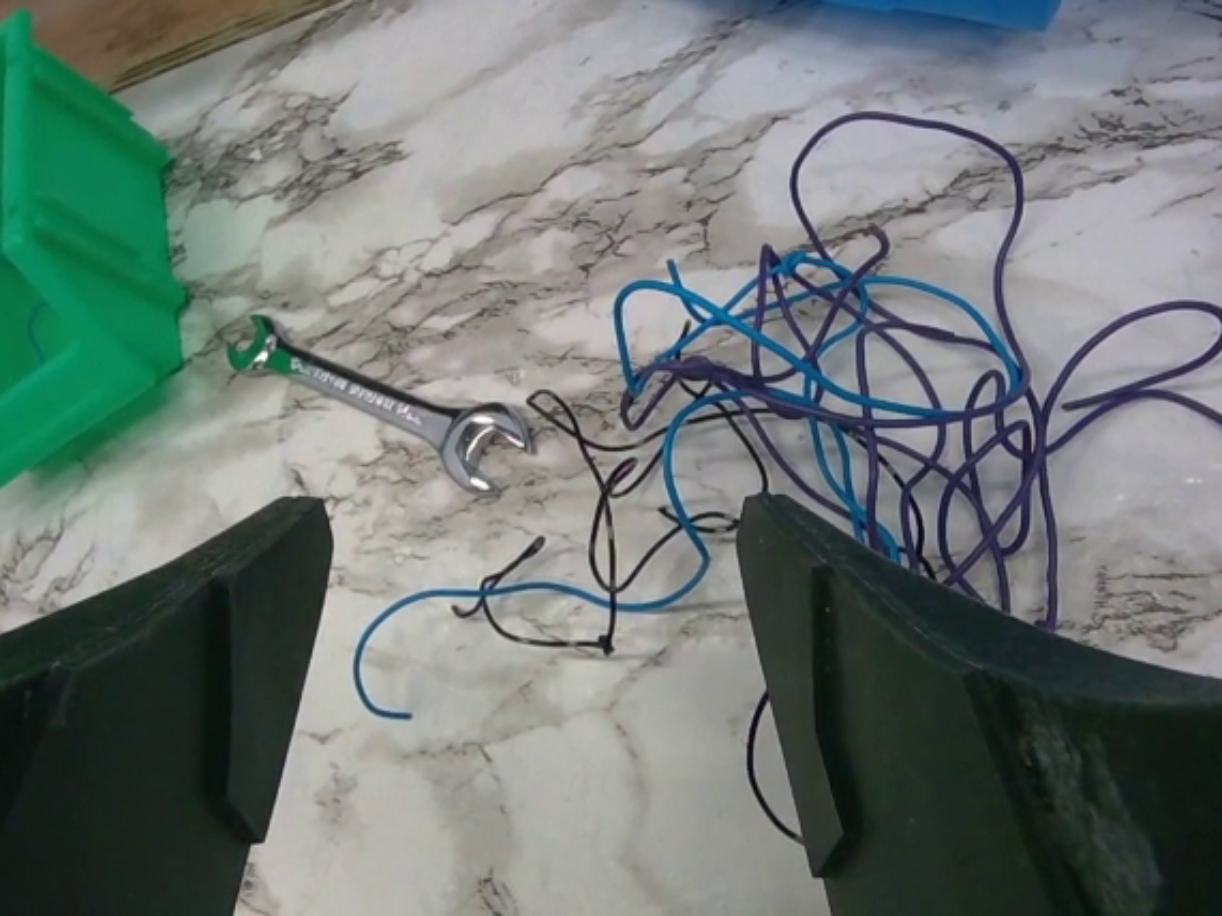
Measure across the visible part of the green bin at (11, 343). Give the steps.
Actual size ≈ 18.6 cm
Edge pixels: (31, 31), (31, 467)
Size in the image = 467 - 31 = 436 px
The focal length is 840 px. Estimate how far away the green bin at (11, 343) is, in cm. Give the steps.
Depth = focal length · actual size / size in the image = 840 · 18.6 / 436 = 35.8 cm
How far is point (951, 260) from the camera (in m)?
0.226
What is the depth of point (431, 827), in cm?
23.8
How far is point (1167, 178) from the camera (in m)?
0.209
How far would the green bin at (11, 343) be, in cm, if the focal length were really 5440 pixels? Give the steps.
Depth = focal length · actual size / size in the image = 5440 · 18.6 / 436 = 232.1 cm
